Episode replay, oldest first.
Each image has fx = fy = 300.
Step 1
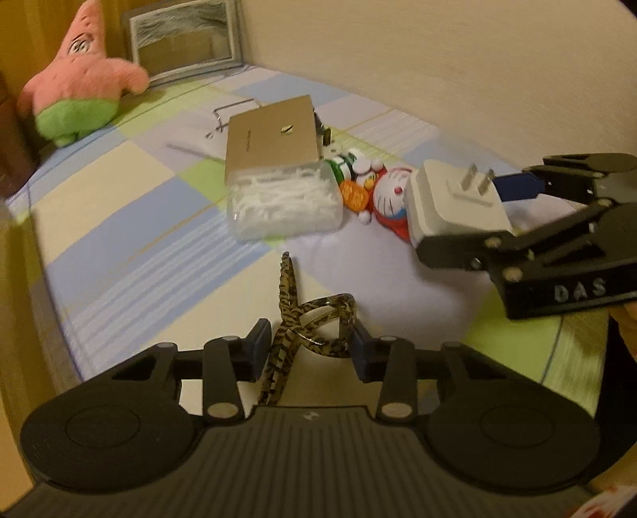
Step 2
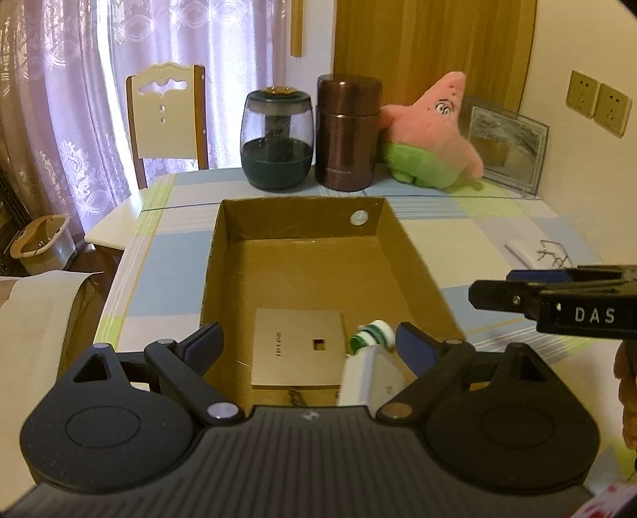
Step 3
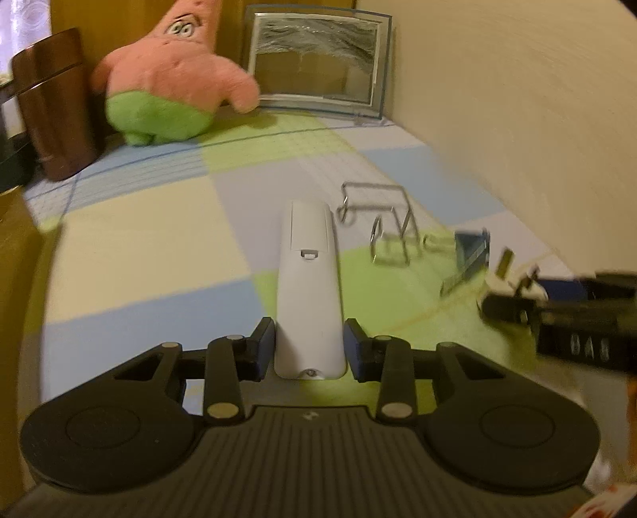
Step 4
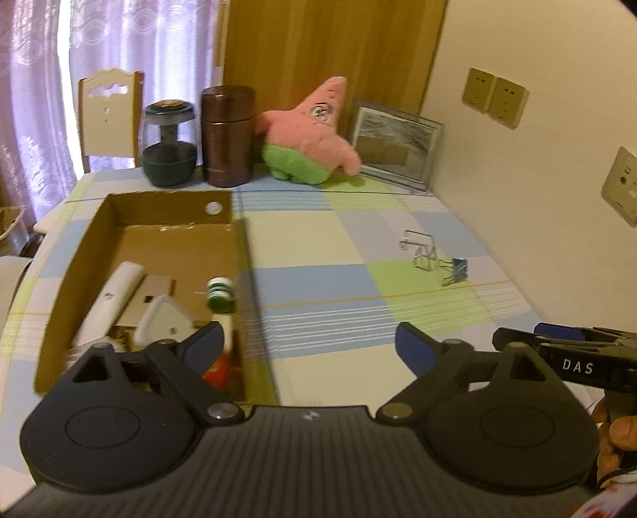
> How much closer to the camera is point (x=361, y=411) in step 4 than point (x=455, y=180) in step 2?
447 millimeters.
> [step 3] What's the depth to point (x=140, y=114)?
279 millimeters.
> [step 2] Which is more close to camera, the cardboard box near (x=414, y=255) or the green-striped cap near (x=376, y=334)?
The green-striped cap.
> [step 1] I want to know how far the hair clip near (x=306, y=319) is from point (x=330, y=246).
69 millimeters.
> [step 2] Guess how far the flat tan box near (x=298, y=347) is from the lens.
271 millimeters.
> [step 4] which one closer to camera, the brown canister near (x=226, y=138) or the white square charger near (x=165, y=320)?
The white square charger.
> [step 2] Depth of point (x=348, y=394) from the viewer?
196 millimeters.
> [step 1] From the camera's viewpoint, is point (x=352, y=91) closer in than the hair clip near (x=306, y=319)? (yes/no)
No.
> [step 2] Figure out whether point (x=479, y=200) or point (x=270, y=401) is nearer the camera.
Point (x=270, y=401).
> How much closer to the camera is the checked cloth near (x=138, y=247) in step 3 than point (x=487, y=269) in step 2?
163 millimeters.
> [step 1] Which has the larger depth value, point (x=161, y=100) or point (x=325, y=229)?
Point (x=161, y=100).
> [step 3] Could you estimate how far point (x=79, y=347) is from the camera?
145 millimeters.
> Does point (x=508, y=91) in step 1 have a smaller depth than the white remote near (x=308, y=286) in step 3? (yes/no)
No.
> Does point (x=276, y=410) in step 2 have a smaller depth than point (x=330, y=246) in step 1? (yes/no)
Yes.
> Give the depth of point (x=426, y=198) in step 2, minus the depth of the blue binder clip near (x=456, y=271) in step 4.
71 millimeters.
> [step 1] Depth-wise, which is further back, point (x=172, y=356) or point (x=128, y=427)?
Point (x=172, y=356).
